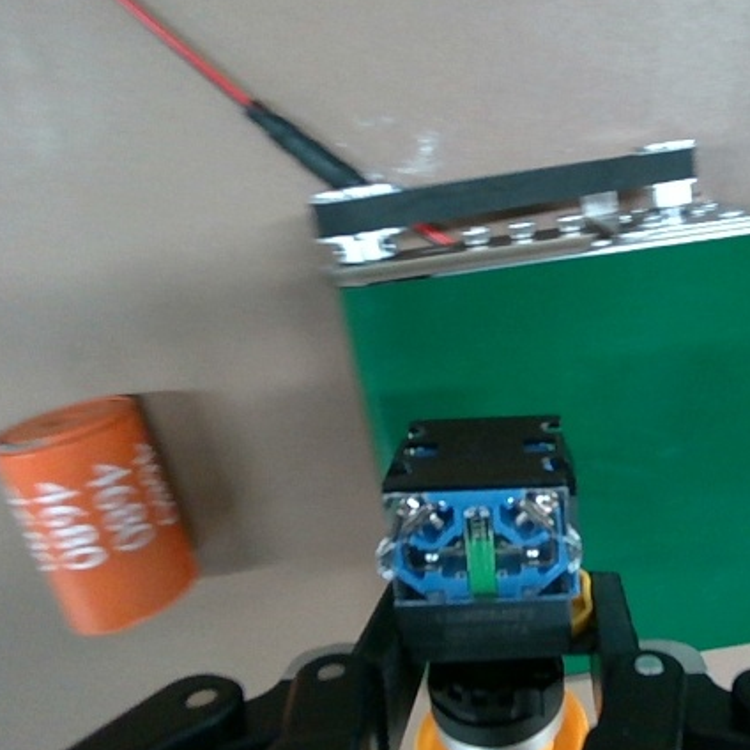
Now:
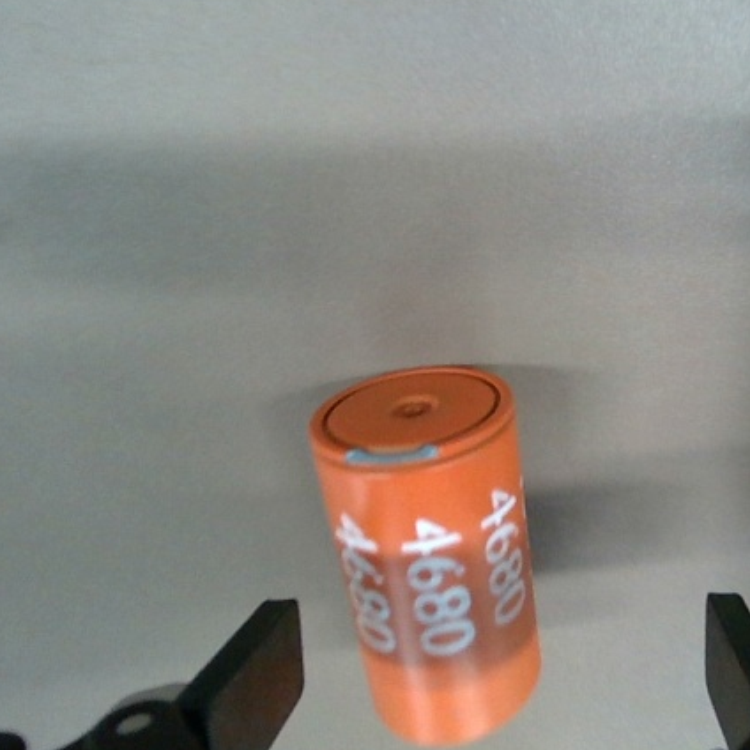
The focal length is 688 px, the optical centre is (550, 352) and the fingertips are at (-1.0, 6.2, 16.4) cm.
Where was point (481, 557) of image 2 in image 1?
[92, 505]
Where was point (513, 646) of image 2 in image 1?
[143, 566]
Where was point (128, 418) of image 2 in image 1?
out of view
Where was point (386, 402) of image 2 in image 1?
[49, 418]
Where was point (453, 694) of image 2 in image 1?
[98, 595]
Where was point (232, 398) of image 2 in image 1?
out of view
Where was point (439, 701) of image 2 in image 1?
[89, 600]
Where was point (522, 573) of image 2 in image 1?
[148, 518]
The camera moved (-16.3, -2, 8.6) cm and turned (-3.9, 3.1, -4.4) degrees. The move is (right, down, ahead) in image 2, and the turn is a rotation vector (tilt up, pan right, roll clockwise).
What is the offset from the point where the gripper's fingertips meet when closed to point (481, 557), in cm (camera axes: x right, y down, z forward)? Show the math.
In image 1: (92, 505)
Lens distortion: small
Corrected for the turn = (92, 505) rotated by (3.9, -3.1, 4.4) degrees = (33, 424)
Shift in x = 33 - 481 = -448 px
Pixels from centre = 33 - 550 = -517 px
Depth = (focal length × move right - pixels from centre × move ahead) / shift = (688 × (-16.3) - (-517) × 8.6) / (-448) = (-11214.4 - (-4446.2)) / (-448) = -6768.2 / (-448) = 15.1 cm
Right of the camera = (x - centre x) × depth / focal length = (481 - 550) × 15.1 / 688 = -1.5 cm
Down from the camera = (y - centre y) × depth / focal length = (557 - 352) × 15.1 / 688 = 4.5 cm
From the fingertips = (right, down, depth) - fingertips = (-1.5, 4.5, 15.1) - (-1.0, 6.2, 16.4) = (-0.5, -1.7, -1.3) cm
Between the fingers? no
